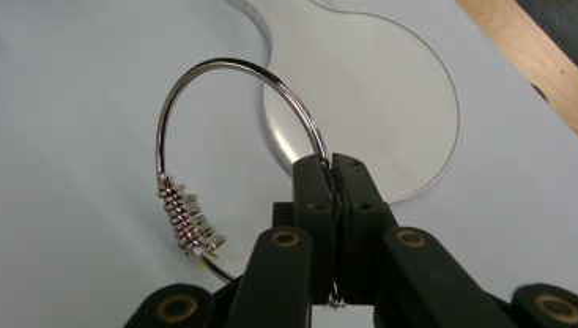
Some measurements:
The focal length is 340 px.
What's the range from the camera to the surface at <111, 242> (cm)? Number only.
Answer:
23.8
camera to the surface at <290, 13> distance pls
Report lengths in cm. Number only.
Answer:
28.9
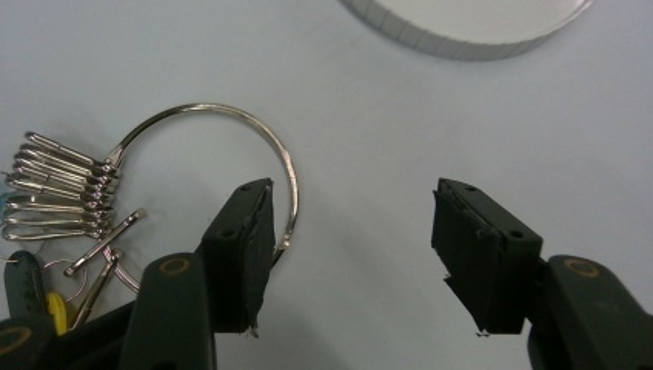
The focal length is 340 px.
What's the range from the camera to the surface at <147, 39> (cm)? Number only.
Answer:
15.7
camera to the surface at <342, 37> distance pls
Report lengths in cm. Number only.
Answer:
17.0
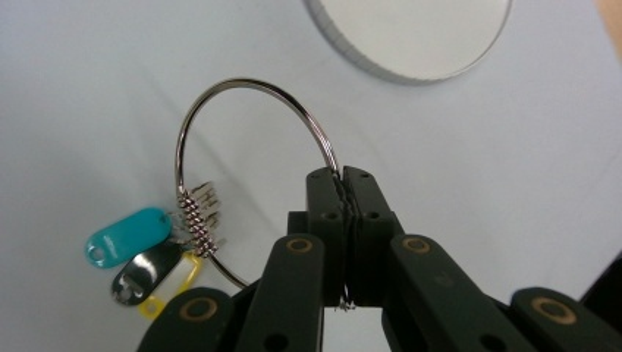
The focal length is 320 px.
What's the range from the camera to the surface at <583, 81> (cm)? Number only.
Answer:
28.5
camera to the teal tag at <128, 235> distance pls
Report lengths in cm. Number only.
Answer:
17.4
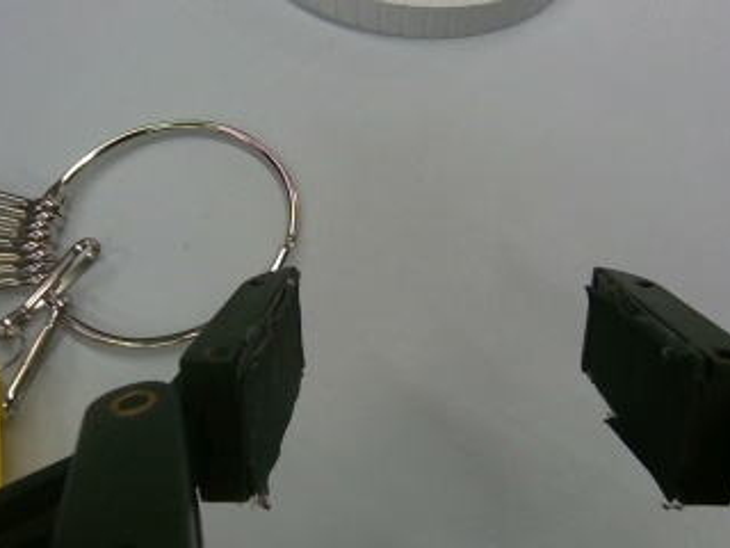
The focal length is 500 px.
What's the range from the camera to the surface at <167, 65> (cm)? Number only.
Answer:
21.1
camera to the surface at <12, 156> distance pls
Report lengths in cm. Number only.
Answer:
18.9
